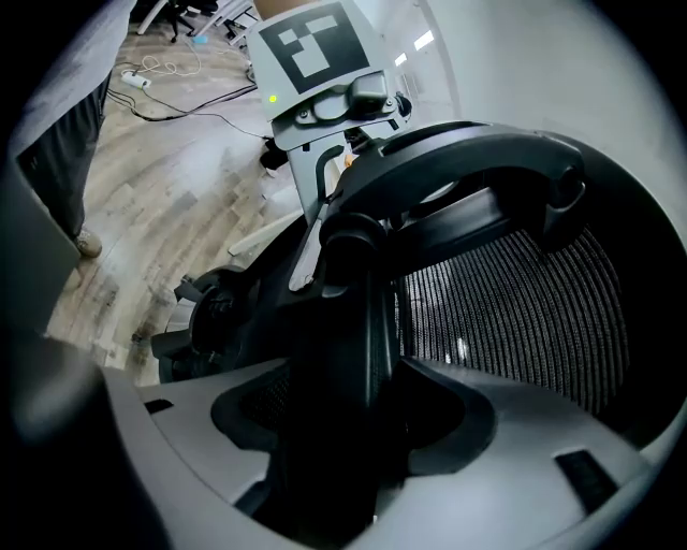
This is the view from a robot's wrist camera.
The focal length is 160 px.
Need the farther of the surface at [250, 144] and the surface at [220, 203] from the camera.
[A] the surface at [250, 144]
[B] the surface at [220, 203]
A
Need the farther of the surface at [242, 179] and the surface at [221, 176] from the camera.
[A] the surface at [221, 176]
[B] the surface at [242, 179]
B
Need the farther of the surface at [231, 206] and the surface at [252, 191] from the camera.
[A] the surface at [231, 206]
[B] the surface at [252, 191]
B
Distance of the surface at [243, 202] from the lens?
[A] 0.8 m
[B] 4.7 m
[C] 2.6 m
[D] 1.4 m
D
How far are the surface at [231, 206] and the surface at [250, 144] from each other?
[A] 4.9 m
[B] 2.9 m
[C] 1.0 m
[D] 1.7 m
C
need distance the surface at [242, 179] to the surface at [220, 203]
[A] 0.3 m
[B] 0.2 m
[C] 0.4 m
C
